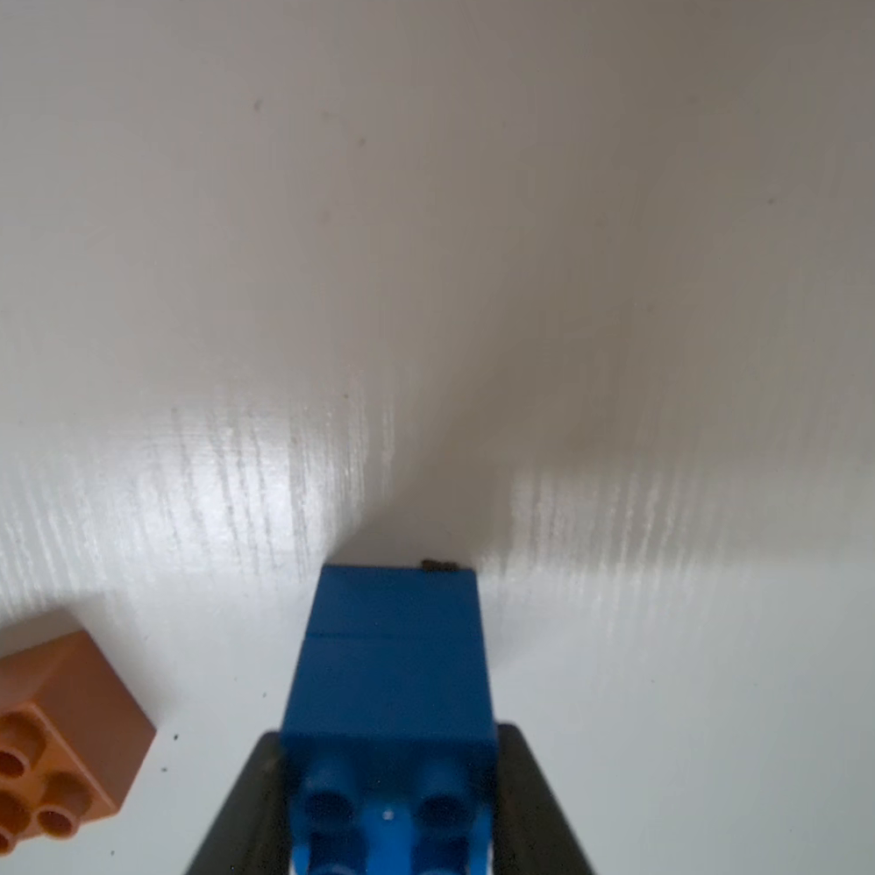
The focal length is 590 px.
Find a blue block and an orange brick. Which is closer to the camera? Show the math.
Blue block: pixel (387, 730), depth ~ 8.1 cm
Orange brick: pixel (37, 737), depth ~ 11.6 cm
Depths: 8.1 < 11.6
Closer to the camera: blue block
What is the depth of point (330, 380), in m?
0.11
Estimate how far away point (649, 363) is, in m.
0.10
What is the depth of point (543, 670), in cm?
12.9
